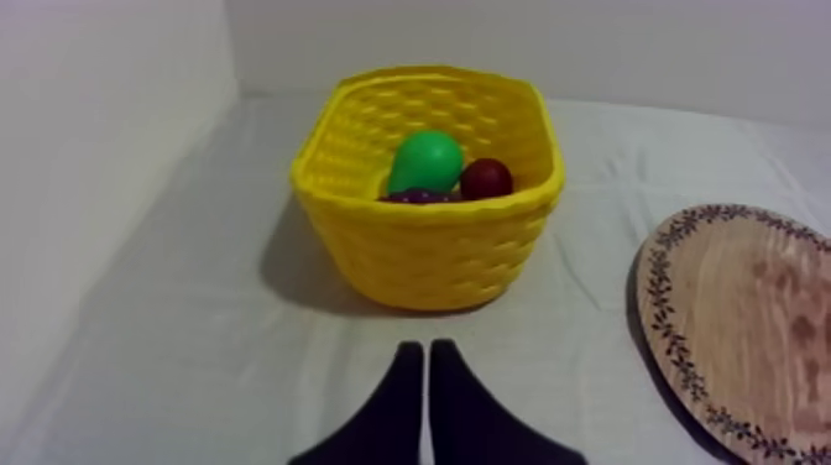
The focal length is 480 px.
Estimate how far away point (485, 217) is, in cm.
27.8
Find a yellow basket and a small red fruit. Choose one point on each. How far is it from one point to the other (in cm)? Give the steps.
Yellow basket: pixel (428, 254), depth ≈ 29.6 cm
Small red fruit: pixel (486, 179), depth ≈ 39.9 cm
Difference in the image plane ≈ 7.8 cm
Depth difference = 39.9 - 29.6 = 10.3 cm
Total distance = √(difference in the image plane² + depth difference²) = √(7.8² + 10.3²) = 12.9 cm
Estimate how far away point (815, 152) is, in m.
0.515
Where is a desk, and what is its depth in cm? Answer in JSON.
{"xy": [184, 360], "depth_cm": 31.7}
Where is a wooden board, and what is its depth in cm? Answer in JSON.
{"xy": [742, 323], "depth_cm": 30.8}
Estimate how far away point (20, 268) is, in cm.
28.3
